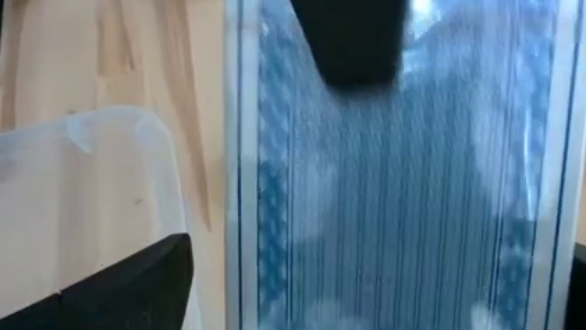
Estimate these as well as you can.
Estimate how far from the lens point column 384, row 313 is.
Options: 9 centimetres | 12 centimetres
9 centimetres

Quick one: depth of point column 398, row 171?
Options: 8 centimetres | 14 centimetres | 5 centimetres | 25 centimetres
8 centimetres

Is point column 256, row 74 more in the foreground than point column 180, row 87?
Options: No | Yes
Yes

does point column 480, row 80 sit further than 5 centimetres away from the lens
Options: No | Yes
Yes

